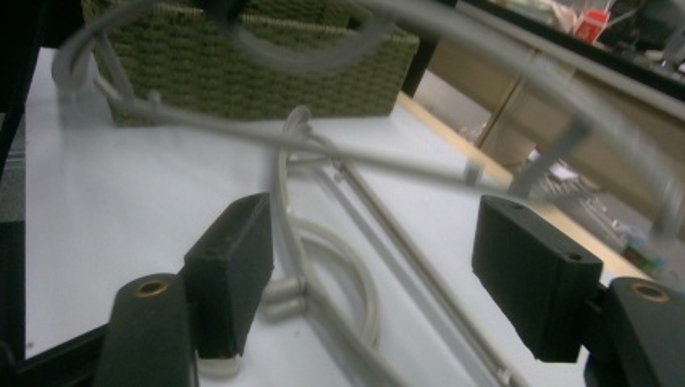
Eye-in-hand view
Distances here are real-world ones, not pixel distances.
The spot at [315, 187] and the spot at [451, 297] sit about 0.168 m from each other.
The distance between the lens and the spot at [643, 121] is 1.246 m.
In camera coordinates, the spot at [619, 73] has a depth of 1.004 m.
